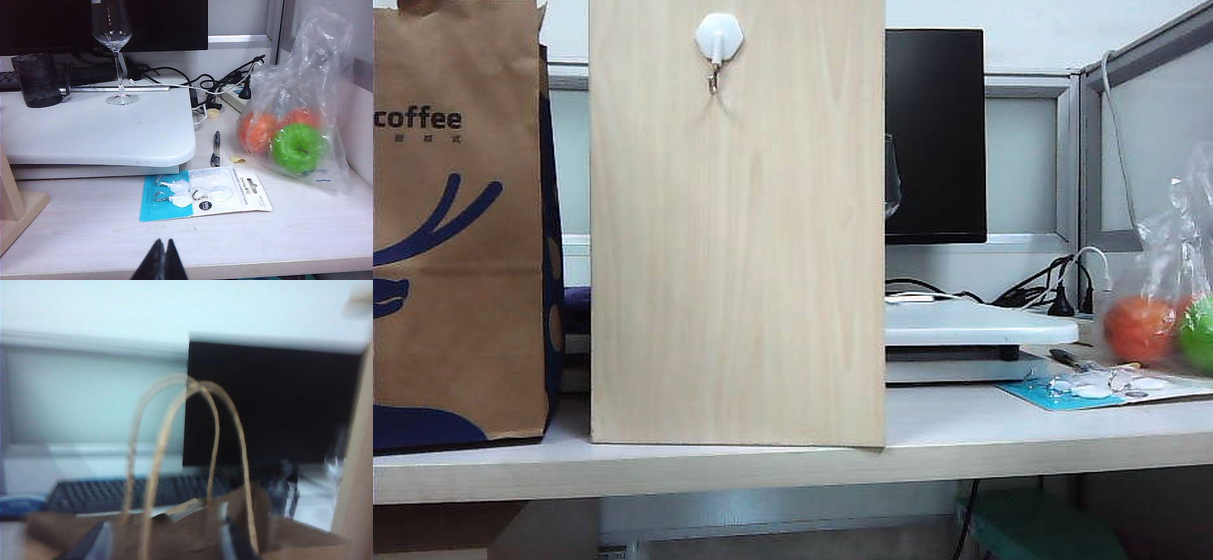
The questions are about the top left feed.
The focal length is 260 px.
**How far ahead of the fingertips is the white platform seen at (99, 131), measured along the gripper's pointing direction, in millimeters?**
About 336mm

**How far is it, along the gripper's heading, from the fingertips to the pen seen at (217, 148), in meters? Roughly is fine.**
About 0.36m

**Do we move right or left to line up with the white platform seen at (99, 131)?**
Left

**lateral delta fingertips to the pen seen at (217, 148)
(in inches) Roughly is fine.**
2in to the right

